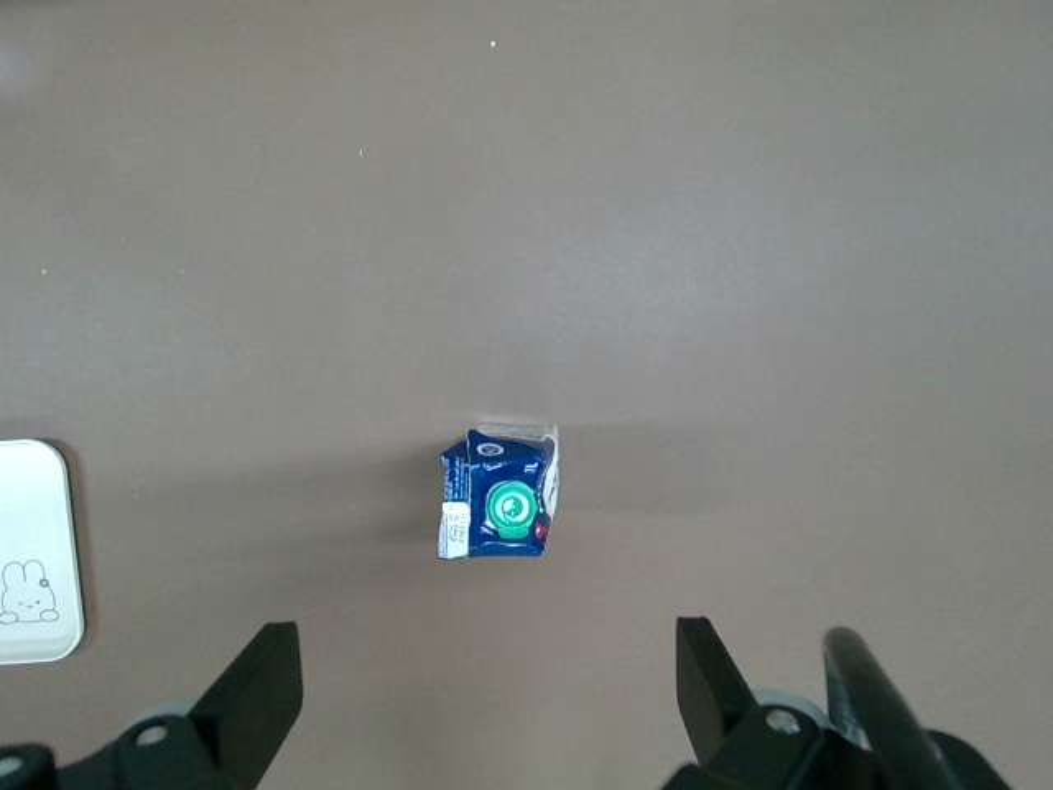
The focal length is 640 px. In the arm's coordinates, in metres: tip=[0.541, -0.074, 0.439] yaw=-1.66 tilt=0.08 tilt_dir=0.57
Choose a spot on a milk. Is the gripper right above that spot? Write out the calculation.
Milk: at (500, 512)
Spot straight below the gripper: (528, 467)
Offset right in the image ~ -0.018 m
Offset up in the image ~ -0.027 m
Image right, in the arm's axes = (cos(yaw), sin(yaw)) = (cos(-1.66), sin(-1.66)) = (-0.089, -0.996)
Image up, in the arm's axes = (-sin(yaw), cos(yaw)) = (0.996, -0.089)
Move = offset right * image right + offset up * image up = -0.018 * (-0.089, -0.996) + (-0.027) * (0.996, -0.089) = (-0.025, 0.020) m
Goal = tip + move = (0.541, -0.074) + (-0.025, 0.020) = (0.516, -0.054) m
Distance to move = sqrt((-0.025)**2 + 0.020**2) = 0.032 m
Lined up (within 0.02 m)? 0.032 >= 0.02, so no
